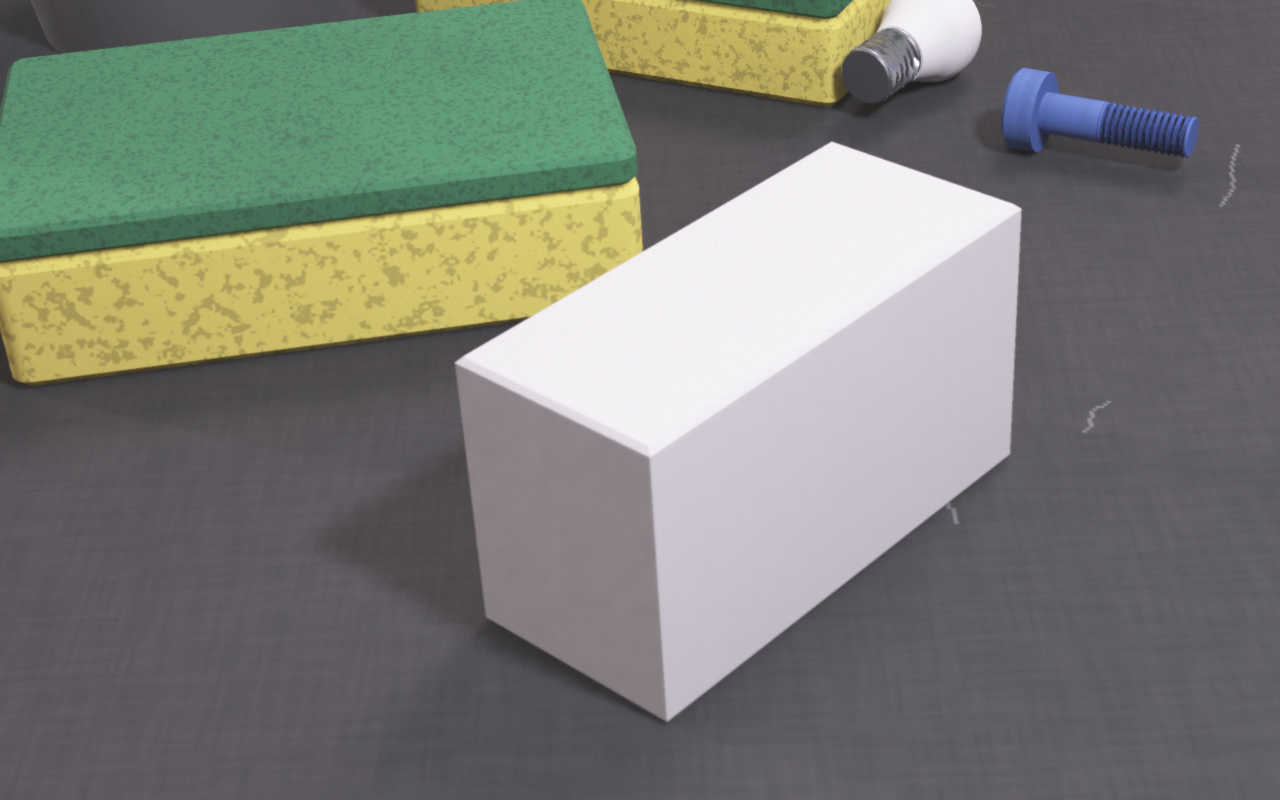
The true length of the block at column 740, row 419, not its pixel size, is 92 mm.
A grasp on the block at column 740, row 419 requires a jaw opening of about 55 mm.
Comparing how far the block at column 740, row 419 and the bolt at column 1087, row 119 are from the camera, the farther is the bolt.
